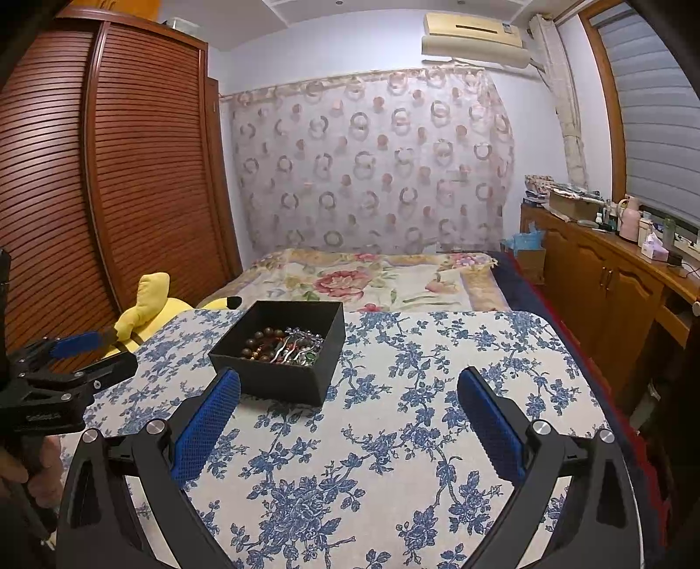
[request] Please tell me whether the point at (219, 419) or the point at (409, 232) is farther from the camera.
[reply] the point at (409, 232)
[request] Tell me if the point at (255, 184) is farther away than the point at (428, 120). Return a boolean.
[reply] true
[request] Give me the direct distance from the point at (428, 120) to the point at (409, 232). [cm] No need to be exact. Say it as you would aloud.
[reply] ninety-three centimetres
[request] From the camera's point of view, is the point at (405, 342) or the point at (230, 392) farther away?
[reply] the point at (405, 342)
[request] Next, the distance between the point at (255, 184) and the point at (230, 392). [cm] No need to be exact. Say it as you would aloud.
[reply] two hundred thirty-six centimetres
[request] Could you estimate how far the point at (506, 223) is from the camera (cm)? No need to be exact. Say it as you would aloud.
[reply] one hundred ninety centimetres
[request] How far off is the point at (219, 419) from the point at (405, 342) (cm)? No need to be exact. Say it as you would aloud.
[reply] twenty-nine centimetres
